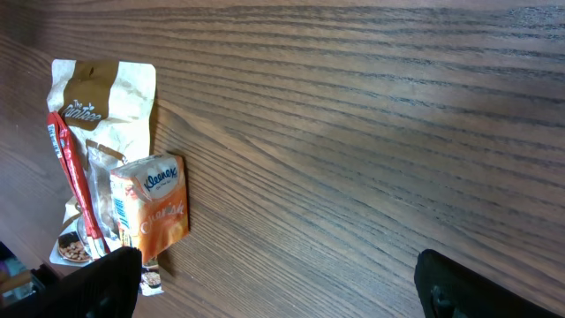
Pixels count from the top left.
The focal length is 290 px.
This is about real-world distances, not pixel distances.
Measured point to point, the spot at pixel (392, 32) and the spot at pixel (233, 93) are 10.4 cm apart.
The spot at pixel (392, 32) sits 13.8 cm from the camera.
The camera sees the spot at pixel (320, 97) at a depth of 16.5 cm.
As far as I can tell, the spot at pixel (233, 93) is 19.4 cm from the camera.
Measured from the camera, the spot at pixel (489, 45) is 12.2 cm away.
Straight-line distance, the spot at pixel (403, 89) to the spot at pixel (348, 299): 14.0 cm.
